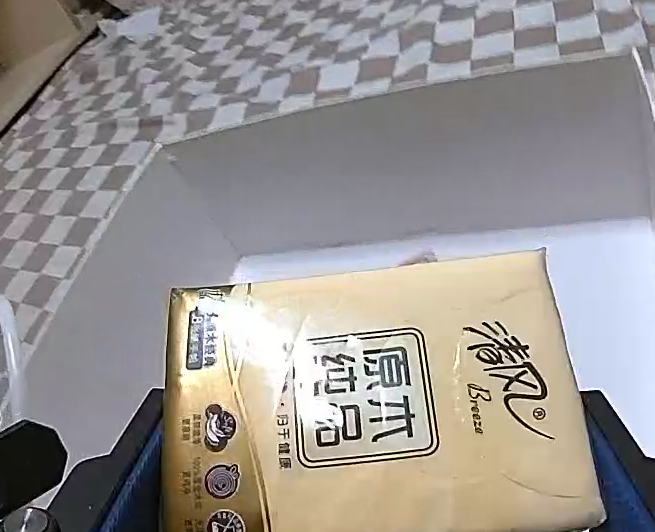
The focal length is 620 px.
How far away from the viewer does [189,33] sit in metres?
0.83

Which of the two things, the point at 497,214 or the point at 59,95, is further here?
the point at 59,95

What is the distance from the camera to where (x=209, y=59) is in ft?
2.46

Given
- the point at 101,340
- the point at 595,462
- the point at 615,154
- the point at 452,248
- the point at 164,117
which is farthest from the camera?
the point at 164,117

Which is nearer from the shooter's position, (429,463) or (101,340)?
(429,463)

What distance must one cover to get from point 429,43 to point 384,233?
24.9 cm

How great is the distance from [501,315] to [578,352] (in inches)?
8.89

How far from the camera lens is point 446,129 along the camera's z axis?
331 mm

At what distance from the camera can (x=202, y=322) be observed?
0.11 meters

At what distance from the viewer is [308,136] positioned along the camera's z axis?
363 mm

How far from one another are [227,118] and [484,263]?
550mm

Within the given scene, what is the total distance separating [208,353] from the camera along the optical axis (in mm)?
106

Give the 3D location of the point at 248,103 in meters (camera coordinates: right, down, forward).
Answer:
(-0.084, -0.168, 0.625)

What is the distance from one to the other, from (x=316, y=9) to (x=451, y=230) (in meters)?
0.48

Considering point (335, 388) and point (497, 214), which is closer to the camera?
point (335, 388)

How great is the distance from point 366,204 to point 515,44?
24.0cm

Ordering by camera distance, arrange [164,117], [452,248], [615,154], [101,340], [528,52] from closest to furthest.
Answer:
[615,154] < [101,340] < [452,248] < [528,52] < [164,117]

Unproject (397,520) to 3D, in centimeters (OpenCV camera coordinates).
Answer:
(1.0, 3.9, 8.8)

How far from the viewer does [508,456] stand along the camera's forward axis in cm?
9.0

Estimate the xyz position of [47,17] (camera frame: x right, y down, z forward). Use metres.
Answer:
(-0.516, -0.440, 0.973)

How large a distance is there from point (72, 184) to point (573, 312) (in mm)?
568

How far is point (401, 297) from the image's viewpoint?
10.6 cm

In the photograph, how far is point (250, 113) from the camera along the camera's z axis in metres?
0.61
